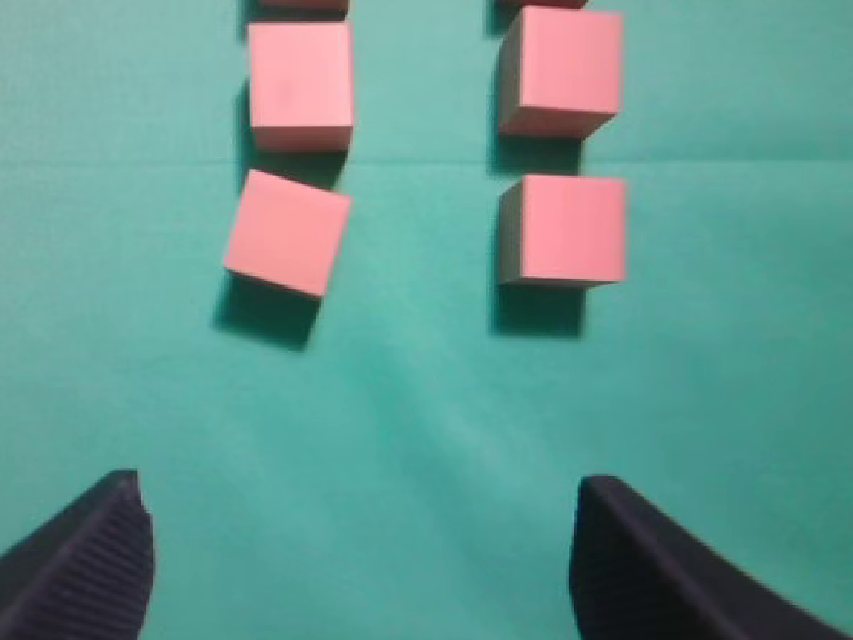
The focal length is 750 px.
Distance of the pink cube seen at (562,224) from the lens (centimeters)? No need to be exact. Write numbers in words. twenty-two centimetres
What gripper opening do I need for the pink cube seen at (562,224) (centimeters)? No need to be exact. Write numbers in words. four centimetres
